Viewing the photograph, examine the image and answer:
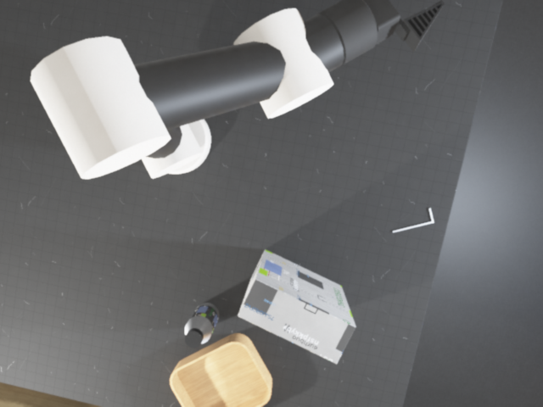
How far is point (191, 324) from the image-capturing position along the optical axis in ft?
2.550

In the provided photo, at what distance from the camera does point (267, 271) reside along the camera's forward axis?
2.336 ft

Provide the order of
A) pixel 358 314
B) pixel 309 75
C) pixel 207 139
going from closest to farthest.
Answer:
pixel 309 75
pixel 207 139
pixel 358 314

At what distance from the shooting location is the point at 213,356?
877 millimetres

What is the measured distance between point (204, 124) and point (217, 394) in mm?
530

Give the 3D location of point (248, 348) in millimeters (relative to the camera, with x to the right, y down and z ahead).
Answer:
(-44, 271, 833)

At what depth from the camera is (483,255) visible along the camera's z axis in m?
1.476

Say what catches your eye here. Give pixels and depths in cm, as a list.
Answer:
- tray (223, 376): 88.0 cm
- bottle (201, 325): 77.5 cm
- box (299, 307): 64.9 cm

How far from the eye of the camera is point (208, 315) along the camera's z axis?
814 millimetres

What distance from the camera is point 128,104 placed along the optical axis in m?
0.403

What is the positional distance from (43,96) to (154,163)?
0.304 meters

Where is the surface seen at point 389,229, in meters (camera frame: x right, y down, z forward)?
(0.218, 0.048, 0.836)

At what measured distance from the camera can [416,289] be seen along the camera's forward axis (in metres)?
0.845

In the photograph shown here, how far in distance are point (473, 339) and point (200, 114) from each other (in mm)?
1376

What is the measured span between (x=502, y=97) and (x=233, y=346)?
3.733 feet

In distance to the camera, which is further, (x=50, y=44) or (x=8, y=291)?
(x=8, y=291)

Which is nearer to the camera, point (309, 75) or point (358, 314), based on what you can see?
point (309, 75)

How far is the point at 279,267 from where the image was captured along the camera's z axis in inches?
30.37
